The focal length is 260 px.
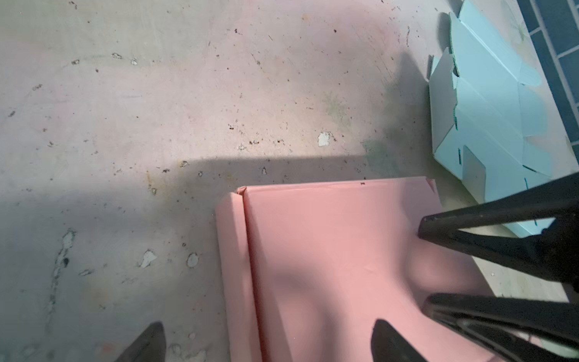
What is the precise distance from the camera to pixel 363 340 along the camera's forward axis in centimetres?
11.3

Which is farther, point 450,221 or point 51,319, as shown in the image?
point 450,221

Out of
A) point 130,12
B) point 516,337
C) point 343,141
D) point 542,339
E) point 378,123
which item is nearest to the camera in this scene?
point 542,339

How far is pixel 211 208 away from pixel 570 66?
723mm

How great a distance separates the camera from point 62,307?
0.363ft

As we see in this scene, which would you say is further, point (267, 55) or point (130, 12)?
point (267, 55)

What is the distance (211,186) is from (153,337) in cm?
8.9

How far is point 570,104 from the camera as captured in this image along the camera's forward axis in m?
0.550

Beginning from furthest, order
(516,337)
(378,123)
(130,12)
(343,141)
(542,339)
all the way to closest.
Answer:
(378,123)
(343,141)
(130,12)
(516,337)
(542,339)

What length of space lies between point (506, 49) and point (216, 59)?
469 mm

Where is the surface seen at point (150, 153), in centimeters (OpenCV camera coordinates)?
(-8.1, -1.5, 14.4)

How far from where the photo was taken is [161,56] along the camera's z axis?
0.159m

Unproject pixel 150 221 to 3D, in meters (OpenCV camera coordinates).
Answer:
(-0.078, 0.021, 0.137)

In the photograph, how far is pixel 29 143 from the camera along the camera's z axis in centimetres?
11.7

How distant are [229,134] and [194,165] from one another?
0.031 metres

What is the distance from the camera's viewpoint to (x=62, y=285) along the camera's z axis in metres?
0.112

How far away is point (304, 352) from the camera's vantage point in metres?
0.098

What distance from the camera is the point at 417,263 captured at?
0.150m

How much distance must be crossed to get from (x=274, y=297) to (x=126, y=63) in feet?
0.492

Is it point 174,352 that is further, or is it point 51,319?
point 174,352

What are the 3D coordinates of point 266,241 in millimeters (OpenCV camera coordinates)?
(-11, 25, 112)

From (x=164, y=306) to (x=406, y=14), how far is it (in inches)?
14.56

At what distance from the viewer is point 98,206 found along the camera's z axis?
0.126m
